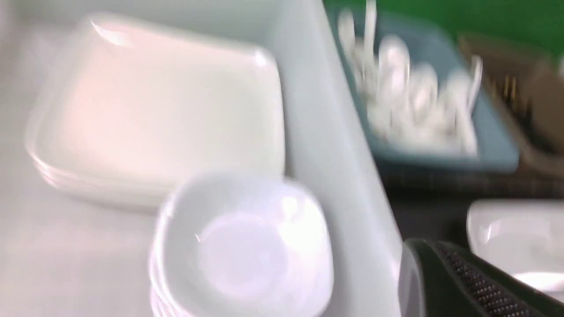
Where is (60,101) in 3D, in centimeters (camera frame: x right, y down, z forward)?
(-20.2, -5.6, 36.2)

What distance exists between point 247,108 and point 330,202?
0.509ft

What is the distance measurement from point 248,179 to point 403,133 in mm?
239

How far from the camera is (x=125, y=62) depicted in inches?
16.53

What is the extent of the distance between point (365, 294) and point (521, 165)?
15.96 inches

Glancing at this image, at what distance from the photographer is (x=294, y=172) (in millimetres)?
410

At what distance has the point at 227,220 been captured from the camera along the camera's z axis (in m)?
0.297

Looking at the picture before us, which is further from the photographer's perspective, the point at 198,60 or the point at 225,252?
the point at 198,60

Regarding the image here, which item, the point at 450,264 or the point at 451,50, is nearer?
the point at 450,264

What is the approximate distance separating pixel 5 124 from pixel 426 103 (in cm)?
46.2

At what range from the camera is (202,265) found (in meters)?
0.269

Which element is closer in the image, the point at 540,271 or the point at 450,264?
the point at 450,264

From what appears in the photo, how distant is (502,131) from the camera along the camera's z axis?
1.688 feet

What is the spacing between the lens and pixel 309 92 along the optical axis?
1.336 feet

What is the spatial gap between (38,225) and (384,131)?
1.177 ft

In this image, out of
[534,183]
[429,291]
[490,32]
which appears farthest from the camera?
[490,32]

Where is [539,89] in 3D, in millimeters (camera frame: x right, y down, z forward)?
(464, -135, 726)

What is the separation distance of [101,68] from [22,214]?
15.7 centimetres

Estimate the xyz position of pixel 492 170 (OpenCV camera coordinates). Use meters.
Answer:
(0.289, 0.009, 0.554)

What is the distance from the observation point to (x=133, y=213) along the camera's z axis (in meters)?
0.375

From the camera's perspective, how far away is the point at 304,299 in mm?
260

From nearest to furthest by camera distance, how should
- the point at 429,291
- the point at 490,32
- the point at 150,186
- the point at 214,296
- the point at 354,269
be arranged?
the point at 429,291 < the point at 214,296 < the point at 354,269 < the point at 150,186 < the point at 490,32

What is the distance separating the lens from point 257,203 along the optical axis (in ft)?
1.015
